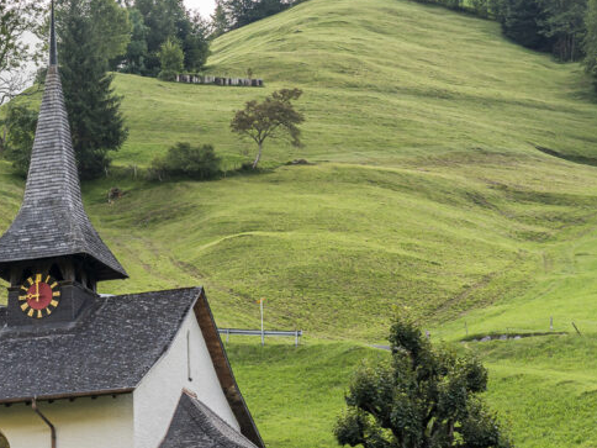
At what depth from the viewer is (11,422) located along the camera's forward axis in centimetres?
3570

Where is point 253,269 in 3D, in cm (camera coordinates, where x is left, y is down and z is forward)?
(260, 263, 7975)

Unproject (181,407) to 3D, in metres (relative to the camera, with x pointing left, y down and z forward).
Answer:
(3.17, 5.01, 37.61)

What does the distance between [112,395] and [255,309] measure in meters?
38.2

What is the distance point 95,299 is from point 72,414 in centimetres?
625

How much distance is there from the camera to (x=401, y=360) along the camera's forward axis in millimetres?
39543

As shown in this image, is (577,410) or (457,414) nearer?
(457,414)

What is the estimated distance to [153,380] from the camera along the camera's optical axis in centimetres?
3610

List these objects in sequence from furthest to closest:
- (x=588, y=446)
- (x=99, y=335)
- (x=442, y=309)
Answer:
(x=442, y=309)
(x=588, y=446)
(x=99, y=335)

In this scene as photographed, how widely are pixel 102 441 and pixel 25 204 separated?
9779 millimetres

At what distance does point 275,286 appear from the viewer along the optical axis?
76498 mm

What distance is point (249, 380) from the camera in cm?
5986

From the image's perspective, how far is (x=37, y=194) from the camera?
4185cm

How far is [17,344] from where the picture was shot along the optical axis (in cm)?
3827

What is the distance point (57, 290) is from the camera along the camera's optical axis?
3995 centimetres

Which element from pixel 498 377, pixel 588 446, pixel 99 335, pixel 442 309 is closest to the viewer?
pixel 99 335

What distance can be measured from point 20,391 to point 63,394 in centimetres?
130

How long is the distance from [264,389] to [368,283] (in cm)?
1973

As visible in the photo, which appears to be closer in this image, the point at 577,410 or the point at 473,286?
the point at 577,410

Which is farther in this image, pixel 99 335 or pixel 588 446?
pixel 588 446

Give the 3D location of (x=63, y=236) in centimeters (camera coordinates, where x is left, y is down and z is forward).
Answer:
(687, 37, 4012)

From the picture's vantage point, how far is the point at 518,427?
50.8 m

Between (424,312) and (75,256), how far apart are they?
115 feet
